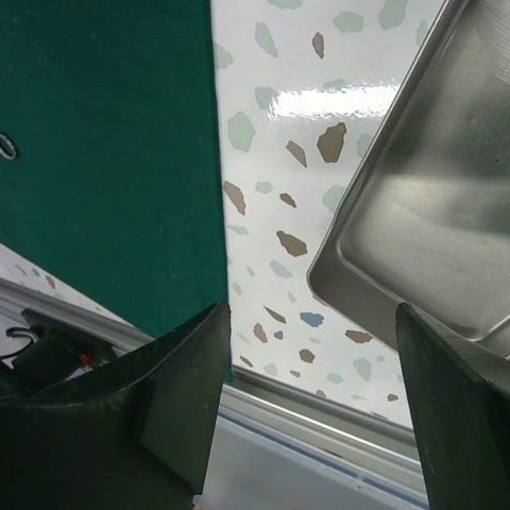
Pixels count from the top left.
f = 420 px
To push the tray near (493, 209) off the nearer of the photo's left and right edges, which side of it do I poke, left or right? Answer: Left.
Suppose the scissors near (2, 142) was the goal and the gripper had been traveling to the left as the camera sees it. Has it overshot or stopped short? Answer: Stopped short.
